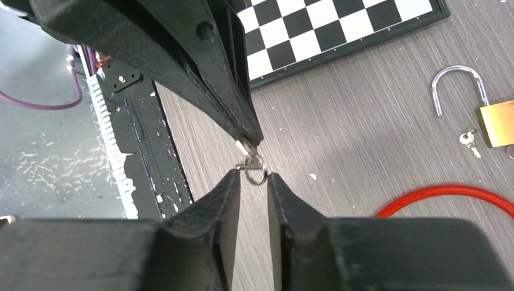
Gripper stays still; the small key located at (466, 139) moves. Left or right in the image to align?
left

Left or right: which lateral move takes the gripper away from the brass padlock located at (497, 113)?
left

